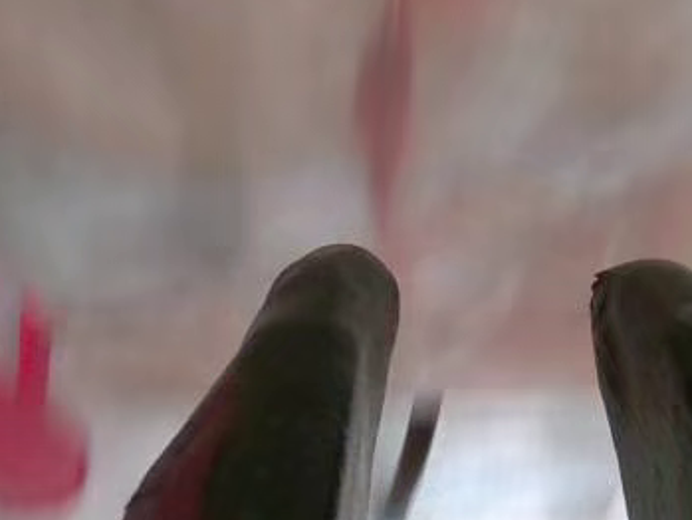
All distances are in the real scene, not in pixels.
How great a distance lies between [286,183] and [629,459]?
0.165 meters

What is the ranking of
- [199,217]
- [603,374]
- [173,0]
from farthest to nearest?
[199,217] > [173,0] > [603,374]

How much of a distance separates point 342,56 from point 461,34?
0.090ft

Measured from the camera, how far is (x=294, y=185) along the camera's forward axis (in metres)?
0.238

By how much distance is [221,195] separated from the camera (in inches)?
9.64

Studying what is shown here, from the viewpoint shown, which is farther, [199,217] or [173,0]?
[199,217]

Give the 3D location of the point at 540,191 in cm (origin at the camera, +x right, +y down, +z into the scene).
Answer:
(5.9, -2.1, 23.8)

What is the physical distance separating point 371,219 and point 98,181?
8.1cm

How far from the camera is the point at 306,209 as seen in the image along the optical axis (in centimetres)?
25.2

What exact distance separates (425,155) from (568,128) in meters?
0.040

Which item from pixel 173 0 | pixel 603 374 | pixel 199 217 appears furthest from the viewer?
pixel 199 217

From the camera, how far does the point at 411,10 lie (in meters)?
0.167

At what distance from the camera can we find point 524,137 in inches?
8.26

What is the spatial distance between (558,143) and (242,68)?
85 millimetres

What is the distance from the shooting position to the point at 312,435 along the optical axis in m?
0.061

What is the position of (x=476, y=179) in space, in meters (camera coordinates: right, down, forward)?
(0.038, -0.023, 0.232)

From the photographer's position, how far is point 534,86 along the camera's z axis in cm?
18.8

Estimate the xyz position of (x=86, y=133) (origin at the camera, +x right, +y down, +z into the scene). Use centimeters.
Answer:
(-6.6, -3.2, 21.4)

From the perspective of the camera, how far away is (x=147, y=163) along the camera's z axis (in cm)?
22.7

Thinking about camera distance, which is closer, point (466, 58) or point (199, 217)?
point (466, 58)

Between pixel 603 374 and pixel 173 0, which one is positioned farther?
pixel 173 0

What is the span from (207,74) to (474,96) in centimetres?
6.3

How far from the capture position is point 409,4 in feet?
0.542
